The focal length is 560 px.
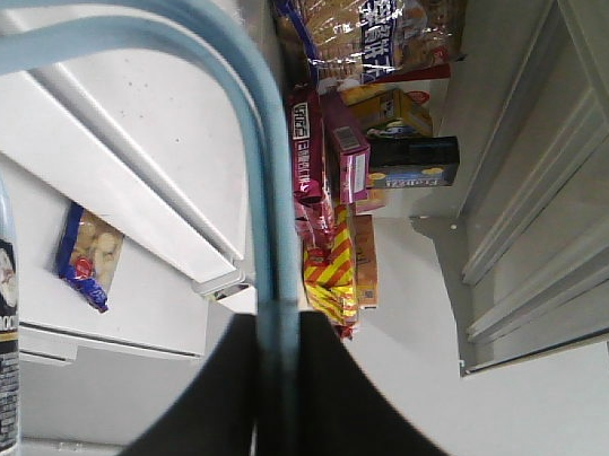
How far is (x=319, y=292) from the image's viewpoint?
2.225 feet

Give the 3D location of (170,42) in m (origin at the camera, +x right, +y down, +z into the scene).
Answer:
(-0.028, -0.039, 0.114)

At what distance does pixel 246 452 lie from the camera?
8.0cm

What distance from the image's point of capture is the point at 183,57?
0.114 metres

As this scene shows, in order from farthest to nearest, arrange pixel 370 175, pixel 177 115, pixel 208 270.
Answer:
pixel 370 175 > pixel 208 270 > pixel 177 115

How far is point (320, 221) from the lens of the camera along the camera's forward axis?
0.583 m

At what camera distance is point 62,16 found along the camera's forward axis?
0.173 metres

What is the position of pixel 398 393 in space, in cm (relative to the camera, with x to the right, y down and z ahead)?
(20.1, 35.5, 122.9)

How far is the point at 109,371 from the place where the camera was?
1.454m

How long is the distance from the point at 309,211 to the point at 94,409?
1.137 metres

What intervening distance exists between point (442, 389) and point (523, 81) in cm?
75.7

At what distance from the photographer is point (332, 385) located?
87mm

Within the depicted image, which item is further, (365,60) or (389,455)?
(365,60)

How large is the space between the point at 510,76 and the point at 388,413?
0.702 metres

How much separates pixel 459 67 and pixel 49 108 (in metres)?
0.626

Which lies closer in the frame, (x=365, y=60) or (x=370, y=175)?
(x=365, y=60)

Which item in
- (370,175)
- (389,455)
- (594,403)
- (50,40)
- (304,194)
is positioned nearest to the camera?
(389,455)

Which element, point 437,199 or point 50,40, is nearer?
point 50,40

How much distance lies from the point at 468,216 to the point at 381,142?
52.4 centimetres

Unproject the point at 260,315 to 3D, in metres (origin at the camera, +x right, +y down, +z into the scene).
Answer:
(-0.008, 0.016, 0.106)

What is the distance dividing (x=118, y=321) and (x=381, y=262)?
2.053 feet

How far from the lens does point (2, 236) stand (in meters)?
0.211

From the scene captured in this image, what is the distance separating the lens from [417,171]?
74.6cm
